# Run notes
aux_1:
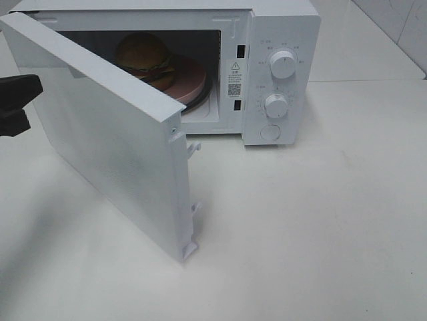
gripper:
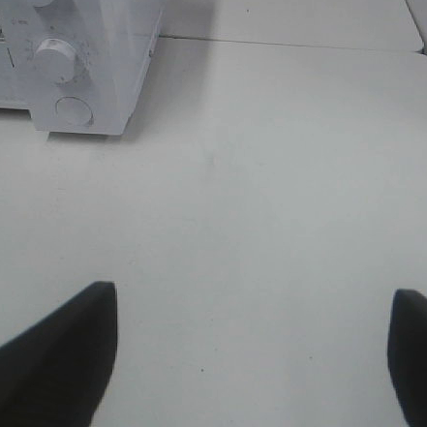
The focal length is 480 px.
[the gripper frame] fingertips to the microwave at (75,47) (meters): 0.394
